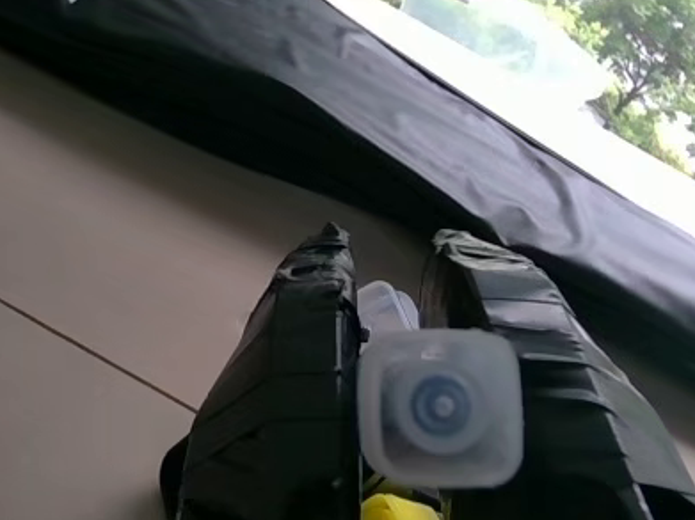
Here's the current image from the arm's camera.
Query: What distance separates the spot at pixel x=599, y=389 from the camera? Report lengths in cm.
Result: 6.6 cm
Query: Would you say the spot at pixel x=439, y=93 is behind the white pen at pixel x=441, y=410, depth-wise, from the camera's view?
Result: yes
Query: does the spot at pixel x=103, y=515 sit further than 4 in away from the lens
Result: yes
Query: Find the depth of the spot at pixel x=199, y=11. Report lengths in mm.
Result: 329 mm
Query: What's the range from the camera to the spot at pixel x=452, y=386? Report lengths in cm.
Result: 6.4 cm
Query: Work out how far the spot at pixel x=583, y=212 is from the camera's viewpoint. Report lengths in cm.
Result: 35.8 cm
